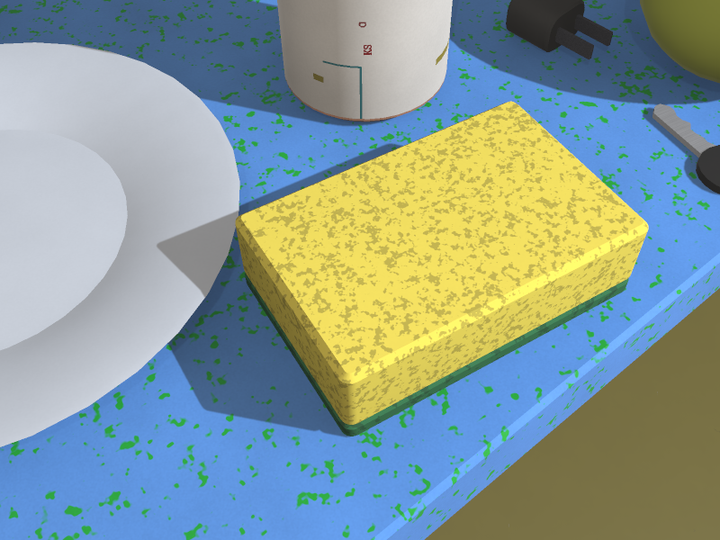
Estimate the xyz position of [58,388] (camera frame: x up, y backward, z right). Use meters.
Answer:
(-0.034, -0.238, -0.086)

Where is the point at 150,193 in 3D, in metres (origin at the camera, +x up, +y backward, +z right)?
(0.027, -0.293, -0.073)

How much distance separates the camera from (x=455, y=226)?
24.9cm

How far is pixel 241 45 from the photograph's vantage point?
358 mm

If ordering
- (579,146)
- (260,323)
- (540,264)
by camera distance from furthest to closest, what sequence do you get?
(579,146) → (260,323) → (540,264)

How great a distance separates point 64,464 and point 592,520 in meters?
1.04

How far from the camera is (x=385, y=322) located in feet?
0.75

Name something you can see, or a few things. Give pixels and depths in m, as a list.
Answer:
- charger [555, 25]: 0.340 m

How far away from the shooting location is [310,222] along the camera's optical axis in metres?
0.25

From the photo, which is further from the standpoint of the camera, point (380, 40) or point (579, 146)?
point (579, 146)

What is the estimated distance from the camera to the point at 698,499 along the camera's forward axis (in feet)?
3.84

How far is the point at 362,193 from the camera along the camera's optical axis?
0.26 meters

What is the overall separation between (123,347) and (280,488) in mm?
62

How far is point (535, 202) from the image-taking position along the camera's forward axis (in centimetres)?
25.5

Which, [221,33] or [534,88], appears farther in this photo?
[221,33]

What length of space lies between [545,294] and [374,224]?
5.4 centimetres

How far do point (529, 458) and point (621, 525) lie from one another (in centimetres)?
15.1

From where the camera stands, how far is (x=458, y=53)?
0.35 metres
